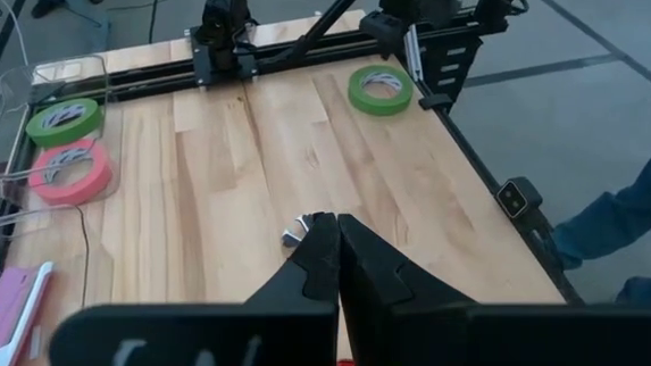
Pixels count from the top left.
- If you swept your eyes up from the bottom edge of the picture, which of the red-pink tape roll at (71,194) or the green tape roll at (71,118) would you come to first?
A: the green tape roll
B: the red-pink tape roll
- B
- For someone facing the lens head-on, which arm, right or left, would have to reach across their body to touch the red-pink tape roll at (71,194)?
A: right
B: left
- B
